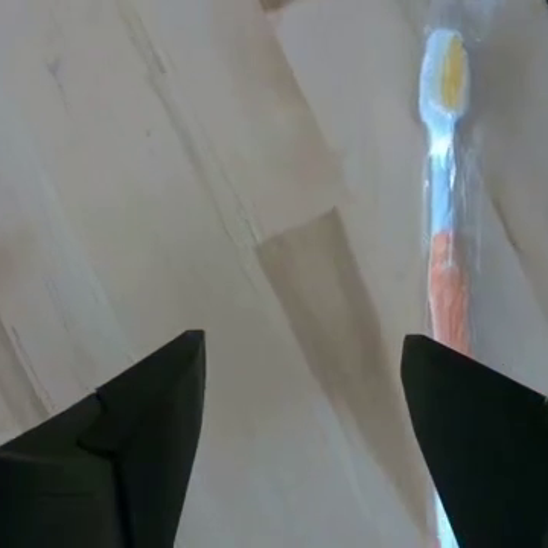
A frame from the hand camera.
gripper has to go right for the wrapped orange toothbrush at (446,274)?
yes
